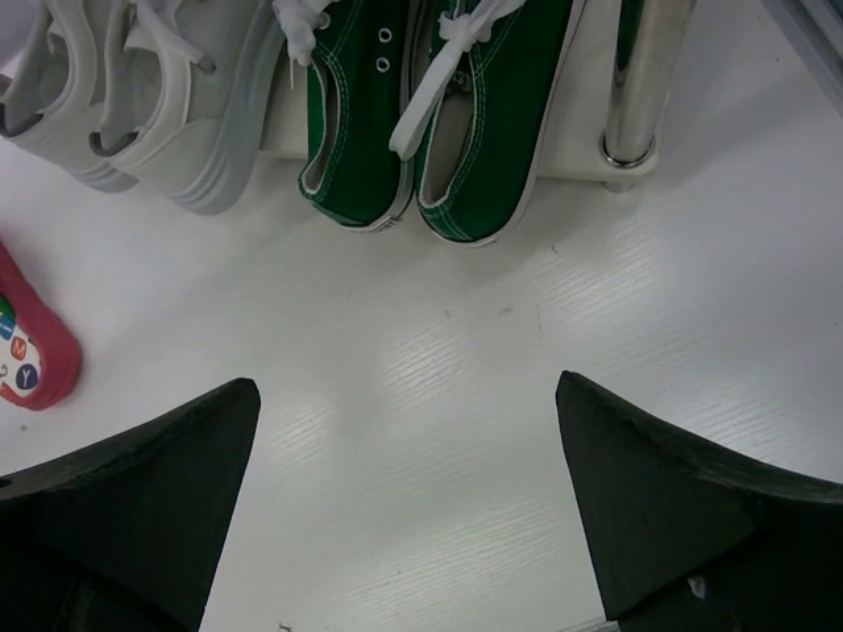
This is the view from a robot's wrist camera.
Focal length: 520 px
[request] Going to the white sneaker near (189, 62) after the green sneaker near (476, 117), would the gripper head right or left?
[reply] Left.
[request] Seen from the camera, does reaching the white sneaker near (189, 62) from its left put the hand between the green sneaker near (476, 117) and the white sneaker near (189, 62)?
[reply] No.
